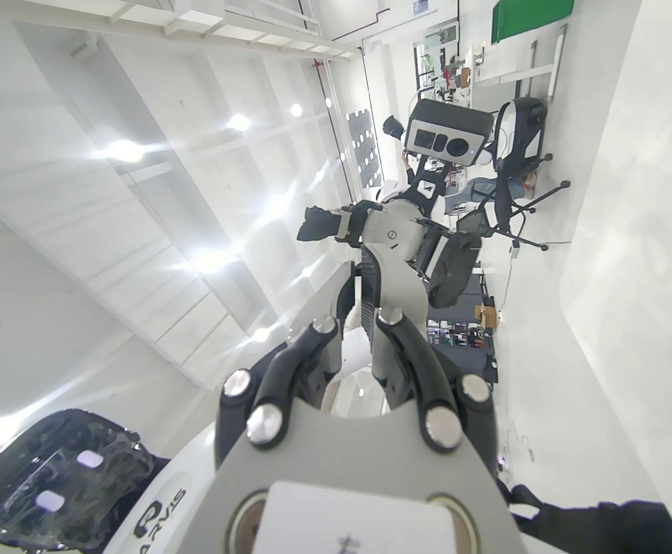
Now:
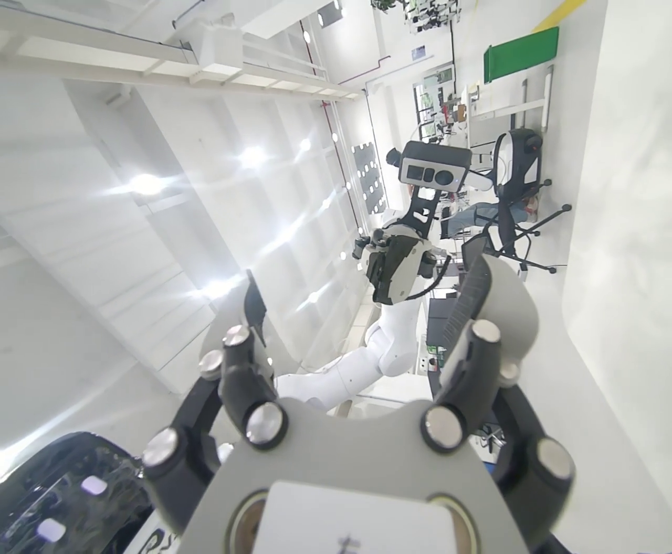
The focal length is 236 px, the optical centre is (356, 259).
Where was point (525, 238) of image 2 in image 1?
[520, 215]
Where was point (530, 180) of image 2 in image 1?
[530, 154]
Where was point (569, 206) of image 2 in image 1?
[567, 183]
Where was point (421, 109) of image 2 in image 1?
[421, 73]
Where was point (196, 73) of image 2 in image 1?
[172, 22]
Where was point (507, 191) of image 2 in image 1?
[506, 166]
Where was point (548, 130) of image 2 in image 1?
[554, 99]
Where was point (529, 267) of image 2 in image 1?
[521, 244]
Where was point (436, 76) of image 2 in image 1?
[438, 34]
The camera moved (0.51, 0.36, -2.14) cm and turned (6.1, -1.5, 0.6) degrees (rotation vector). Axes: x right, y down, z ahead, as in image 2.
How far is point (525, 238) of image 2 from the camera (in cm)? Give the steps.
In image 1: (520, 215)
Lens distortion: small
Corrected for the turn = (520, 215) rotated by (-6.1, 1.5, -0.6) degrees = (527, 238)
Disparity in x = 527 - 525 = 2 px, too small to triangulate
Depth: about 274.0 cm
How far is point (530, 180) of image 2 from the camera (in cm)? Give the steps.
In image 1: (530, 154)
Lens distortion: small
Corrected for the turn = (530, 154) rotated by (-6.1, 1.5, -0.6) degrees = (531, 179)
Disparity in x = 531 - 530 = 1 px, too small to triangulate
Depth: about 236.0 cm
